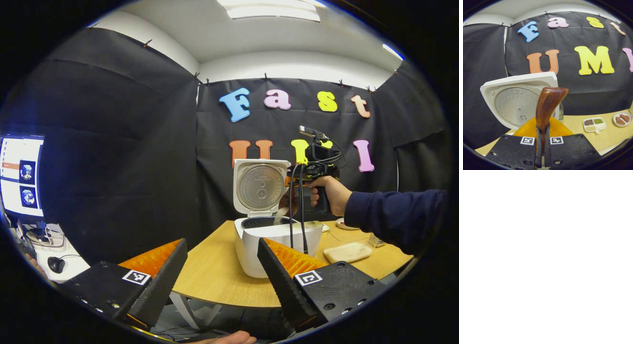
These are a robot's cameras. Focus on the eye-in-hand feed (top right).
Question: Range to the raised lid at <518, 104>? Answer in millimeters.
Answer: 188 mm.

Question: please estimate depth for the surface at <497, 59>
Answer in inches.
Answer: 25.3 in.

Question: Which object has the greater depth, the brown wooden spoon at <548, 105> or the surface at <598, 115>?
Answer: The surface at <598, 115>.

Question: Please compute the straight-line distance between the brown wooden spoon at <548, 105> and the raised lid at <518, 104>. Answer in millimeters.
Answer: 135 mm.

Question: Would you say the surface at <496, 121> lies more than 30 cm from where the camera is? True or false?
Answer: True.

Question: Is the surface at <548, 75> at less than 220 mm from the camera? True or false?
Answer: True.

